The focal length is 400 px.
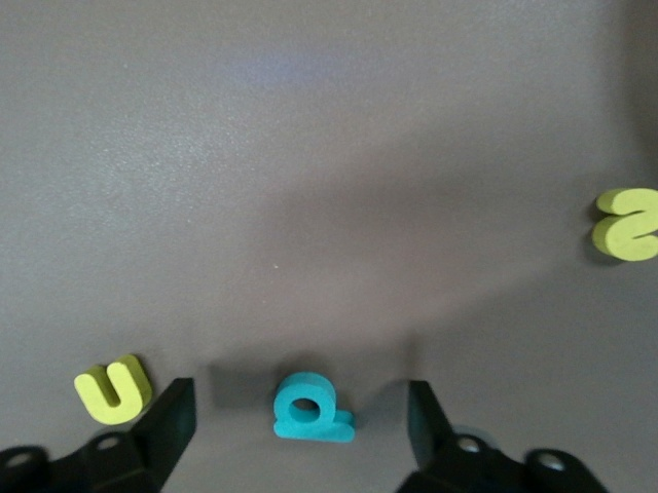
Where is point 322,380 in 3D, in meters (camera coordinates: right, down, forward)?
(-0.004, 0.051, 0.153)

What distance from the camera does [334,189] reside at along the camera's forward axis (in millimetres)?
142

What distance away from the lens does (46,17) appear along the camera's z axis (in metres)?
0.136

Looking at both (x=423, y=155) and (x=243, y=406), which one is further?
(x=243, y=406)

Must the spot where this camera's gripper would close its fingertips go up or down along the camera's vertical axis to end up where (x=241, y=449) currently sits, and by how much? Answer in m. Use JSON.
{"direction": "down", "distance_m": 0.024}

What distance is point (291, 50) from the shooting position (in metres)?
0.134

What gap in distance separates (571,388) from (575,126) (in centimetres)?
9.8

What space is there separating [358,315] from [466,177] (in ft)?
0.209

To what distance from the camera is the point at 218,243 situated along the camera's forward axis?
0.148m

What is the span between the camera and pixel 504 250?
0.472 feet

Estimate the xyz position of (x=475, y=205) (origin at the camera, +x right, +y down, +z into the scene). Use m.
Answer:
(0.051, -0.015, 0.141)

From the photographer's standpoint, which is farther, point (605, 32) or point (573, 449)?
point (573, 449)

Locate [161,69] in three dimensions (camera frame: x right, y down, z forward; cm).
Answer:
(-5.9, -6.2, 13.7)

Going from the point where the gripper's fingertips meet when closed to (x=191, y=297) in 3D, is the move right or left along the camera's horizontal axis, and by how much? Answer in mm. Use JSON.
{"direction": "left", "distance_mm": 43}

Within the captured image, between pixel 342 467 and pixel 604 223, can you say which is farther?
pixel 342 467

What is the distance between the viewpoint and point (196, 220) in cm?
14.6

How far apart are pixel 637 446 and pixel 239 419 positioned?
6.26 inches

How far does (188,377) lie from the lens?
0.158 metres

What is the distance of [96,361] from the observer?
0.521 feet

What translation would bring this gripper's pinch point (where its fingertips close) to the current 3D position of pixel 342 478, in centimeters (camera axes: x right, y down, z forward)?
(1.6, 3.6, 0.1)

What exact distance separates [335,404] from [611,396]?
0.351 ft

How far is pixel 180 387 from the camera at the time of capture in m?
0.141

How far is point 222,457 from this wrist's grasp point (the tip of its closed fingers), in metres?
0.044

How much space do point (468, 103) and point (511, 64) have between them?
1.9cm

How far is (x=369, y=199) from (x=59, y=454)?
168mm
